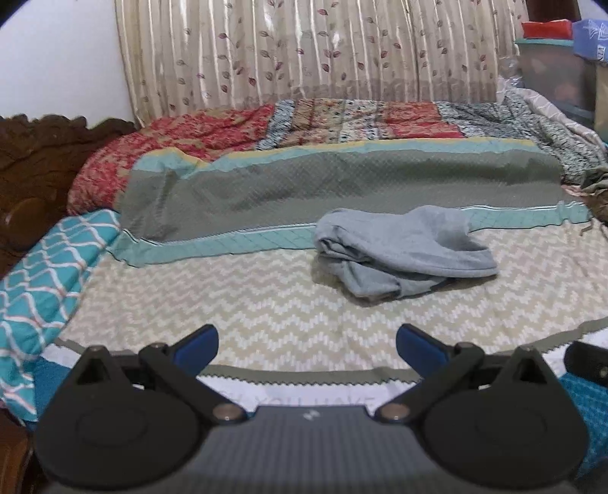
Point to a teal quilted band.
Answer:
(228,247)

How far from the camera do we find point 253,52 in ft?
3.304

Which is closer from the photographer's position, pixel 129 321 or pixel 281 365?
pixel 281 365

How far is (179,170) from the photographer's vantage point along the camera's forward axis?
745mm

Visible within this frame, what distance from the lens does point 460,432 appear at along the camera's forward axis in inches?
1.89

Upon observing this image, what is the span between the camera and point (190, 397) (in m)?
0.064

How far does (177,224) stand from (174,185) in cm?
12.9

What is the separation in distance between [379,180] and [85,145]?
1026 millimetres

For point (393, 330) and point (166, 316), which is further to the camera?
point (166, 316)

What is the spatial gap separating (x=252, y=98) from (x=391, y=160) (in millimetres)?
858

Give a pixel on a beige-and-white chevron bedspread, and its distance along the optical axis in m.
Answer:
[266,304], 0.443 m

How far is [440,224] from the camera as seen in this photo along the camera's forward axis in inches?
17.62

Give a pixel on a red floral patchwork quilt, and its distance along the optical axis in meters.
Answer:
[190, 133], 0.918 meters

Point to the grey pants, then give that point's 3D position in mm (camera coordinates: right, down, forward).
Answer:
[403, 251], at (138, -16, 410)

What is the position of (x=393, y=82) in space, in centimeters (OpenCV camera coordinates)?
(38.5, -84.6, 110.5)

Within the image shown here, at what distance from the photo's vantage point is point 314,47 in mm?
1006

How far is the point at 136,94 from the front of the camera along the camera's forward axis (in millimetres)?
1058

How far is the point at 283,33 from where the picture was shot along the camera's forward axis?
957 mm

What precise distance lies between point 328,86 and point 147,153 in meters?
0.846

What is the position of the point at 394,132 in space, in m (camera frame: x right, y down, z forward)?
(0.257, -0.403, 0.791)

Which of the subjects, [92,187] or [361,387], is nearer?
[361,387]
